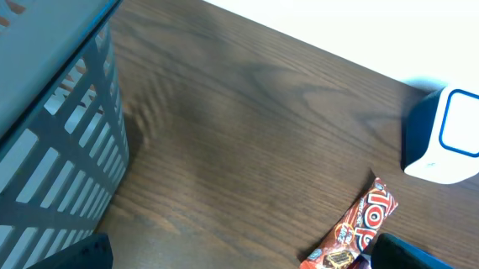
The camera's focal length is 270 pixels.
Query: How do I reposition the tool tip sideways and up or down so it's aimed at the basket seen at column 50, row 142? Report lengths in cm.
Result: 9.6 centimeters to the left, 1.6 centimeters up
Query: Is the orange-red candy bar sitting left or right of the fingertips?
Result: right
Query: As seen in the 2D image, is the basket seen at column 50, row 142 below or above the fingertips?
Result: above
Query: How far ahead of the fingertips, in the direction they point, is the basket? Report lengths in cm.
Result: 5.5 centimeters
